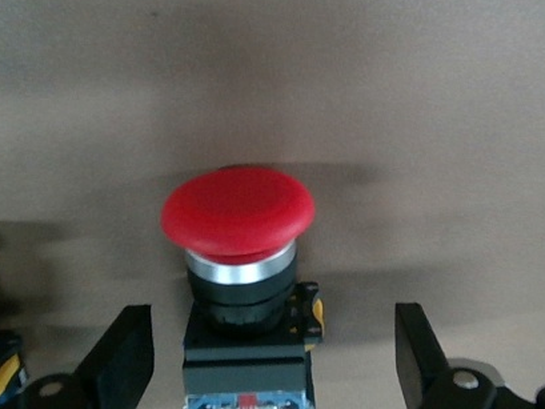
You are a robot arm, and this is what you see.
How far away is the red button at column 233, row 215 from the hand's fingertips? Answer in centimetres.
About 5.2 centimetres.
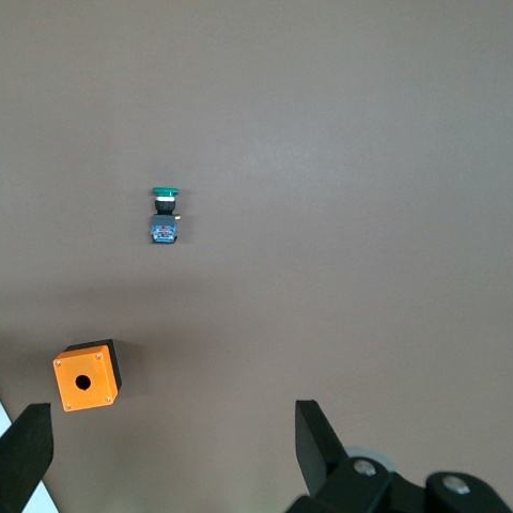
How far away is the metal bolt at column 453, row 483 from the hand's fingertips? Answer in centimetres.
About 9.8 centimetres.
